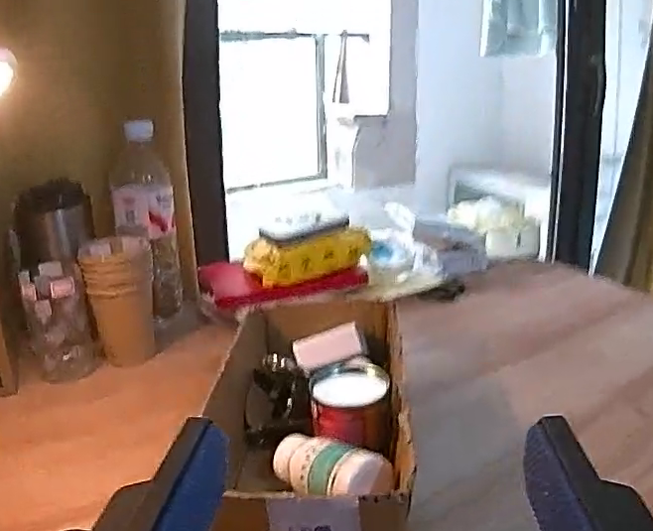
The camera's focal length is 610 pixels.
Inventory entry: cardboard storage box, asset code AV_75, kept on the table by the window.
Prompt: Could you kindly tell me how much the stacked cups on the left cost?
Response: Can't tell from the photo

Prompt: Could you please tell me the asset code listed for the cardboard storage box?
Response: The asset code listed for the cardboard storage box is AV_75.

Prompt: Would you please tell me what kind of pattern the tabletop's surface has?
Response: Wood grain

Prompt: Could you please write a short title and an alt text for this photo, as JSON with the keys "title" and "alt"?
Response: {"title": "Open box on a table by a window", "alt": "A gripper's two jaws in front of an open cardboard box of small items on a wooden table, with cups and bottles to the left and a bright window behind."}

Prompt: Distance of the red tin can @ (349, 406) relative to the green label @ (331, 465)? I need it in inches. Round it.
Response: 2 in

